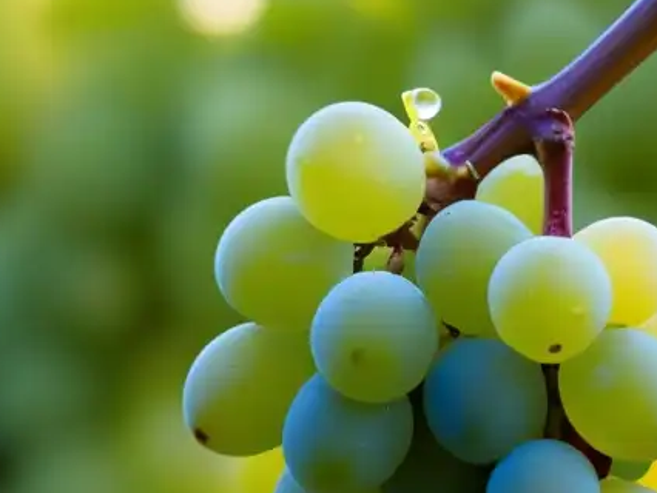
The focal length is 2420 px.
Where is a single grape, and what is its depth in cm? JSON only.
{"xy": [278, 264], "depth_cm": 31.4}
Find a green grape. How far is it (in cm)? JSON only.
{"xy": [357, 171], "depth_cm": 29.8}
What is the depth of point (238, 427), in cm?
31.9
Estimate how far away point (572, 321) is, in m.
0.295
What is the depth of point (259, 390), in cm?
31.9
